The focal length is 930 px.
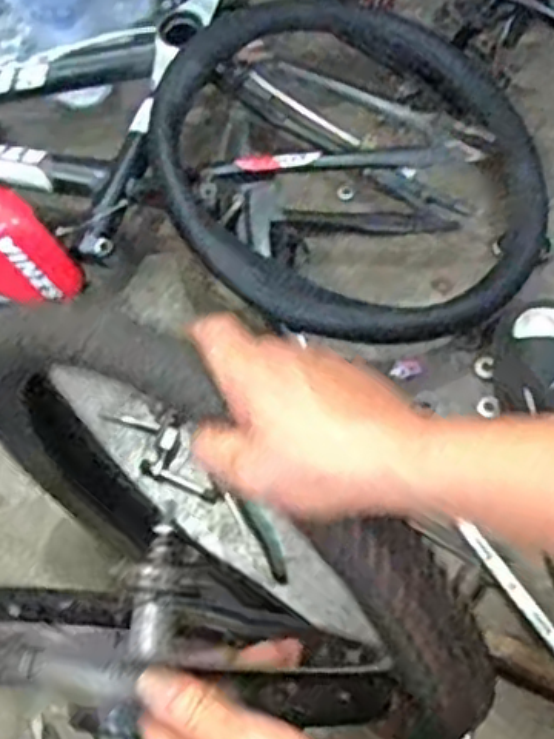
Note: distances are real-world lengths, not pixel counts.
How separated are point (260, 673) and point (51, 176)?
57.1 centimetres

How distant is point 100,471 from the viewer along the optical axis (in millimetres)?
725

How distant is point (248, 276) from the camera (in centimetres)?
78.9

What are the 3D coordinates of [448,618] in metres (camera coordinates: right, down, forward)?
(0.088, 0.127, 0.479)

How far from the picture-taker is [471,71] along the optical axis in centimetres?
97.0

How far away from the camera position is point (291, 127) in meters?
0.958

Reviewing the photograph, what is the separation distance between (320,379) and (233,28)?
0.602 meters

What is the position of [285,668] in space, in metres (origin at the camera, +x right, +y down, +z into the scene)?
(0.004, 0.147, 0.457)

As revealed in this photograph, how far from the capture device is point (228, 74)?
3.061 ft

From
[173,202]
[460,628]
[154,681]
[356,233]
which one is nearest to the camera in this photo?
[154,681]

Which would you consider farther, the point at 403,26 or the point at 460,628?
the point at 403,26

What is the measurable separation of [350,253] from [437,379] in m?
0.152

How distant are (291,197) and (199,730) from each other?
25.92 inches

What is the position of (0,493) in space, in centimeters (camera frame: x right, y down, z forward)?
(-24.6, 11.0, 82.0)

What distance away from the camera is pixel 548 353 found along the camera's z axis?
80.5 centimetres

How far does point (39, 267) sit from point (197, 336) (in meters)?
0.390

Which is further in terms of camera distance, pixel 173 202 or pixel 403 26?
pixel 403 26

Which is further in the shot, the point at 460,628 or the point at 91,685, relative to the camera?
the point at 460,628

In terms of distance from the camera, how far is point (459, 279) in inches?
36.06

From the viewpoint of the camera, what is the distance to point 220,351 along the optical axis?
18.33 inches

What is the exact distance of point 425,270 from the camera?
91.5cm

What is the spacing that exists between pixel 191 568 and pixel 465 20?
2.364ft

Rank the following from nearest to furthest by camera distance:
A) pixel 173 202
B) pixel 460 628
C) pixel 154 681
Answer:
pixel 154 681
pixel 460 628
pixel 173 202
